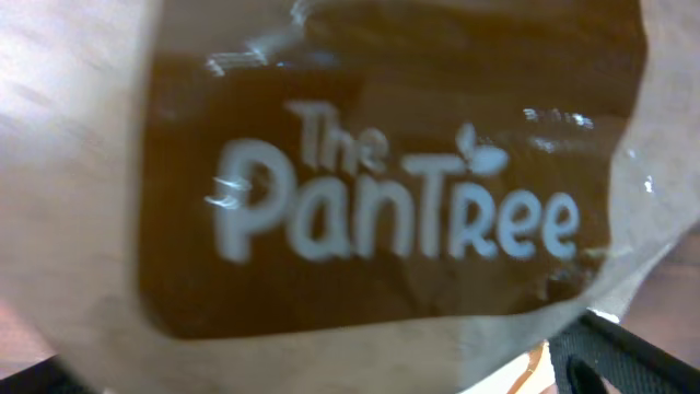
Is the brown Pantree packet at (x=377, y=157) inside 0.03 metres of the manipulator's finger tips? No
